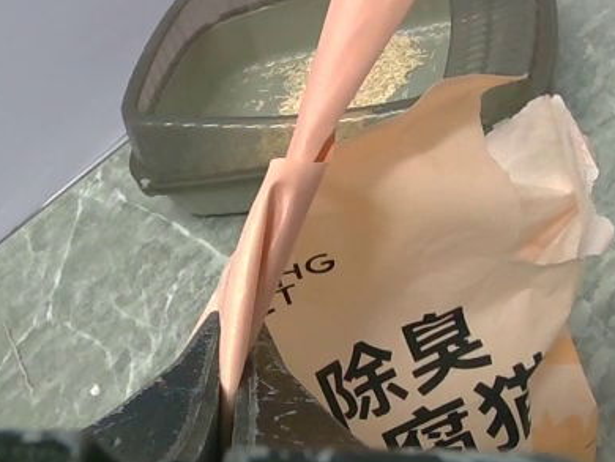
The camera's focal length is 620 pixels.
- Tell me the distance from the viewpoint to the spot at pixel 67,178. Give it in cm. Reply in plain English.
- Somewhere near 69.4 centimetres.
- Tell me the distance from the viewpoint to the spot at pixel 529,352. Give it in cm. Reply in plain English.
- Somewhere near 19.5 centimetres.
- Tell me the distance from the viewpoint to the spot at pixel 494,265. Give it in cm. Reply in plain English.
- Somewhere near 18.6 centimetres.
